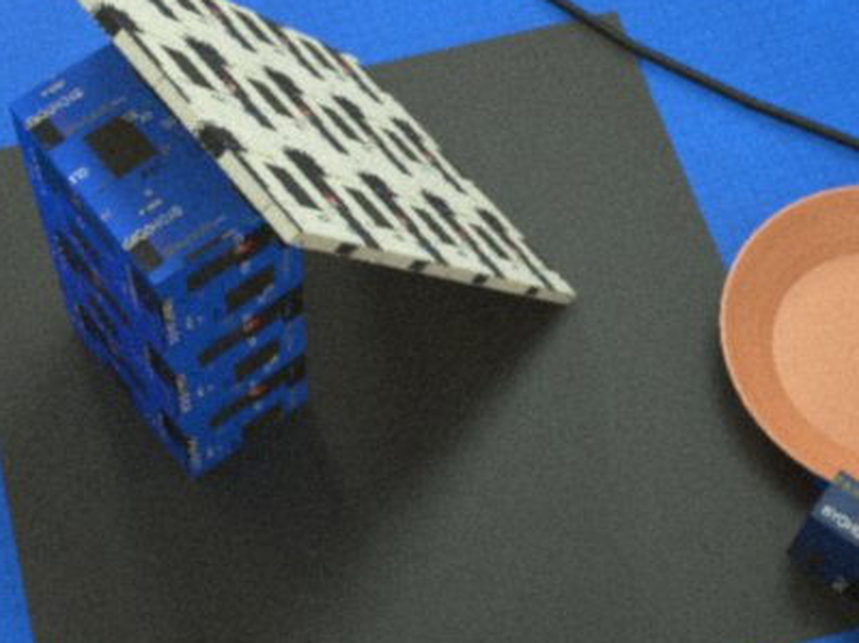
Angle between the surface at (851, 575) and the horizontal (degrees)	90
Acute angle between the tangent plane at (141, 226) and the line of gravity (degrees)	90
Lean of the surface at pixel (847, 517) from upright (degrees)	90
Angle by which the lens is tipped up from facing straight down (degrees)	26
